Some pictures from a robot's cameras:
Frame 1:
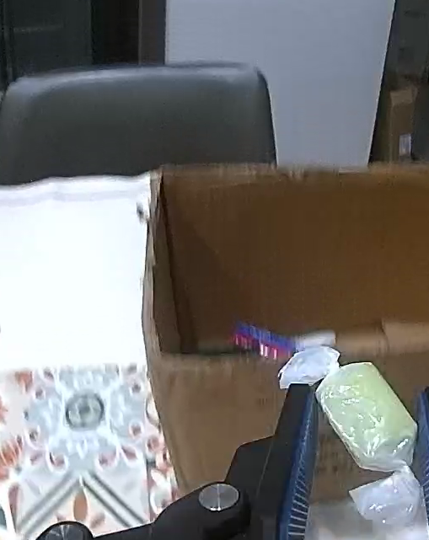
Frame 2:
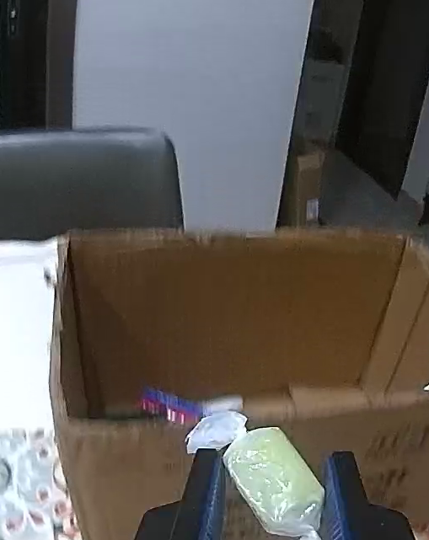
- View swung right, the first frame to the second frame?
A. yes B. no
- A. yes
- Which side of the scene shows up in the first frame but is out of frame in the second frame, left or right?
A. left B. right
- A. left
